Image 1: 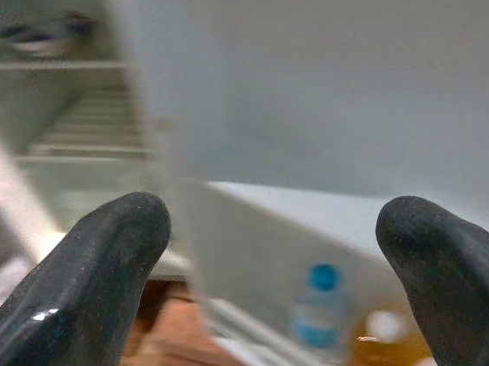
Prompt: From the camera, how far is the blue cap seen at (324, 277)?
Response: Approx. 39.7 centimeters

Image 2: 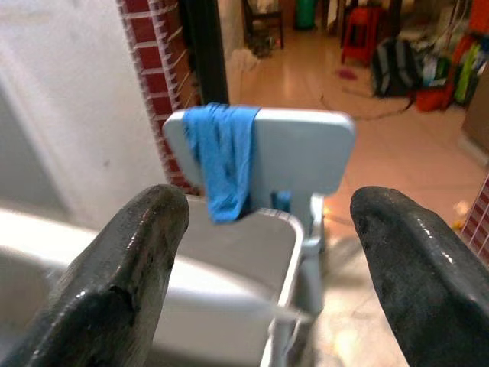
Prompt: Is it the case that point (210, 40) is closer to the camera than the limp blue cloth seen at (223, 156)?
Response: No

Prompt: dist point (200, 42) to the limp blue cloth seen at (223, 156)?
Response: Approx. 35.8 centimeters

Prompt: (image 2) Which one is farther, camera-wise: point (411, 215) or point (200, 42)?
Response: Point (200, 42)

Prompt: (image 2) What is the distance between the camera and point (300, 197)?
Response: Approx. 67.8 centimeters

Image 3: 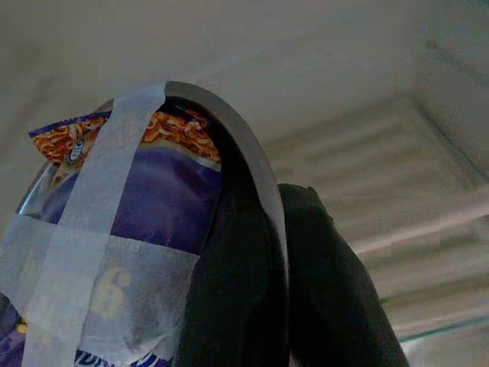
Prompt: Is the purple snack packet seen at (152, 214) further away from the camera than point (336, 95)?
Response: No

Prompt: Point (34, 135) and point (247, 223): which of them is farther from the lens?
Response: Point (34, 135)

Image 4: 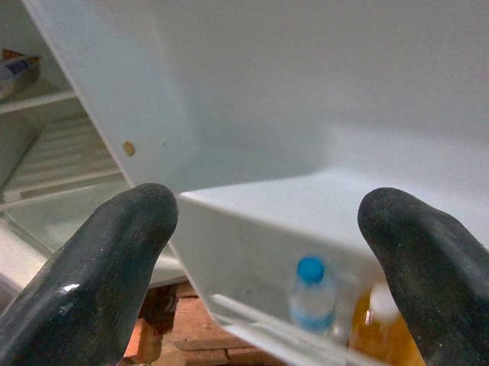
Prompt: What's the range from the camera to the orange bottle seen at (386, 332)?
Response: Approx. 36.8 centimeters

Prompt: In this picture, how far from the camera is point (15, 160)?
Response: Approx. 65.8 centimeters

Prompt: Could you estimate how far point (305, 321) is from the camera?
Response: Approx. 41.8 centimeters

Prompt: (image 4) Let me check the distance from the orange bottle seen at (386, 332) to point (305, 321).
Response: Approx. 10.1 centimeters

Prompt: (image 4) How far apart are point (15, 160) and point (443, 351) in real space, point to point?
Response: Approx. 80.7 centimeters

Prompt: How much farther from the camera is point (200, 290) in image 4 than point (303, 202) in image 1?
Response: 10.4 centimeters

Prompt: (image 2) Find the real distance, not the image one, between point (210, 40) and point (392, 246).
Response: Approx. 83.5 centimeters

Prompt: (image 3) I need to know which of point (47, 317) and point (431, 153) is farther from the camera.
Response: Point (431, 153)

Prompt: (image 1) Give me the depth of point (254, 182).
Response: Approx. 35.4 centimeters

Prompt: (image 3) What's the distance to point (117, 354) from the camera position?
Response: Approx. 7.8 centimeters

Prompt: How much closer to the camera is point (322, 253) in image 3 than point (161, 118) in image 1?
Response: 27.0 centimeters

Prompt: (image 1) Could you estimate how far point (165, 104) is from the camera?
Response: Approx. 32.7 centimeters

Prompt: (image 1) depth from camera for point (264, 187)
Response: Approx. 35.3 centimeters

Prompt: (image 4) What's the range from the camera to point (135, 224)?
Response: Approx. 7.3 centimeters

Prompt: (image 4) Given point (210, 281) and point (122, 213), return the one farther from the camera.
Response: Point (210, 281)

